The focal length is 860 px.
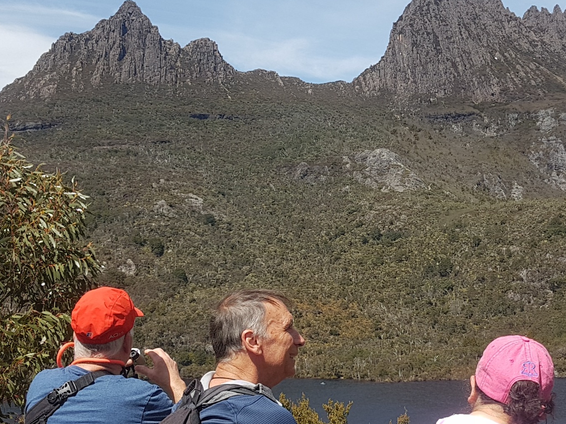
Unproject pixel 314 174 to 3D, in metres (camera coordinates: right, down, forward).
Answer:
(2.94, -3.33, 77.91)

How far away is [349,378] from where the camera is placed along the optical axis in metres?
48.0

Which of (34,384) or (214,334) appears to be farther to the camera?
(34,384)

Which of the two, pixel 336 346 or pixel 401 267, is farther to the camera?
pixel 401 267

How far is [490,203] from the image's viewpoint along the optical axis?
258ft

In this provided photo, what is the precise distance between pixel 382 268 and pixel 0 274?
5896 centimetres

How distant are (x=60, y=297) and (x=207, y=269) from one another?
52201 millimetres

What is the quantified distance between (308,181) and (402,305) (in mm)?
20868

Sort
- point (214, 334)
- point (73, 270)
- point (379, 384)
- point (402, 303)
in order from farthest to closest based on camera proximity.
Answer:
point (402, 303)
point (379, 384)
point (73, 270)
point (214, 334)

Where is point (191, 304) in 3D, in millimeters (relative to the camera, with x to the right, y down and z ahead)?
(-5177, 5320, 49270)

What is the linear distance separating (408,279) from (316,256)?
23.2 ft

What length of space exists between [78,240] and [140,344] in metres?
34.8

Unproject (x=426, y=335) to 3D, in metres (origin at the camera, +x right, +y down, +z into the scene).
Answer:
(9.45, 8.17, 55.59)

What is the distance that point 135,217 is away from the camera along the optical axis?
2389 inches

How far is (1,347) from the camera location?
13.9 feet

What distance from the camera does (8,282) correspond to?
4.41m

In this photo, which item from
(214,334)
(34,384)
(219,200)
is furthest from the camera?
(219,200)

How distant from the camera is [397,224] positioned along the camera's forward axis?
6946 cm

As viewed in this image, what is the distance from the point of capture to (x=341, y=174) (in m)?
77.2

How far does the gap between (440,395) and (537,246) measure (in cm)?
2819

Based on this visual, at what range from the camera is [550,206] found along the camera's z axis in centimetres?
7244

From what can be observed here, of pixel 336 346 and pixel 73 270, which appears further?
pixel 336 346

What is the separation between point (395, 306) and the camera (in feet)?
193
